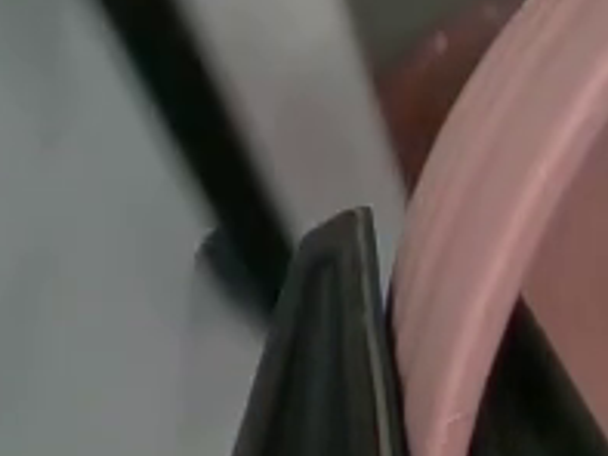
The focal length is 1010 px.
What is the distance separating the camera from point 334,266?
102mm

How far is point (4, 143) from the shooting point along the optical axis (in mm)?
156

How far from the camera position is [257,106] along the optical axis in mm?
183

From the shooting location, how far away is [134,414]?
200mm

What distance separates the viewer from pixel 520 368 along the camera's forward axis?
8.9 centimetres

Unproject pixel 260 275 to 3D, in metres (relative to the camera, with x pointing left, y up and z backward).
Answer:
(0.007, -0.009, -0.176)

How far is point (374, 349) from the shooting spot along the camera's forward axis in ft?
0.297

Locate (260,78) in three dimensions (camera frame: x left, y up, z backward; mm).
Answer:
(7, 26, -180)

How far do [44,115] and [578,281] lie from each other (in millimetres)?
84

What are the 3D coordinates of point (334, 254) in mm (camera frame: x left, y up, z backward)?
(-3, -3, -105)

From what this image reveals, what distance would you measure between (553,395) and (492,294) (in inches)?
0.54

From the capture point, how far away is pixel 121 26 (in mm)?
140

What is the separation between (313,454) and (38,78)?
0.096 metres

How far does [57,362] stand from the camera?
182mm

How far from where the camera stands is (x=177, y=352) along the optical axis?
199mm
